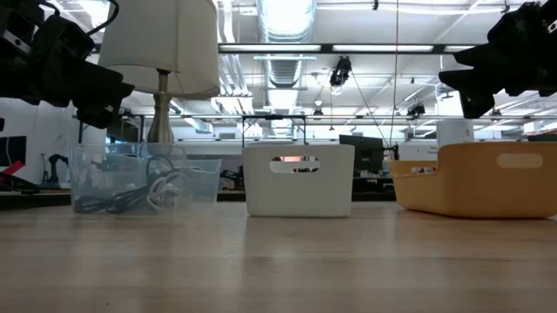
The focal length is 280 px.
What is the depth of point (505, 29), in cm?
38.8
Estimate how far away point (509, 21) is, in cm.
37.9
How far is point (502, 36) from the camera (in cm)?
39.5
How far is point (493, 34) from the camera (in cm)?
40.6
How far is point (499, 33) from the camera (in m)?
0.40
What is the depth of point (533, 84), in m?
0.36
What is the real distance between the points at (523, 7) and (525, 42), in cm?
8.4
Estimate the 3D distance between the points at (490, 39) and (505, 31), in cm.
2.4
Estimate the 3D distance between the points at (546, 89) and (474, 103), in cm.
7.8
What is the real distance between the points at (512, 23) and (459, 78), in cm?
9.5
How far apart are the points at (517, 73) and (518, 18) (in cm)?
9.1
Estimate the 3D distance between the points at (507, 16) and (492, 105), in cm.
11.8
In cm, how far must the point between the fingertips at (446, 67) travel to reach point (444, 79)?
1.9
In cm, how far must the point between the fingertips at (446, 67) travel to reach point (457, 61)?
2.1
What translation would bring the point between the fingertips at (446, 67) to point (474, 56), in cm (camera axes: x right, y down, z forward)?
1.8, -0.4, -2.7
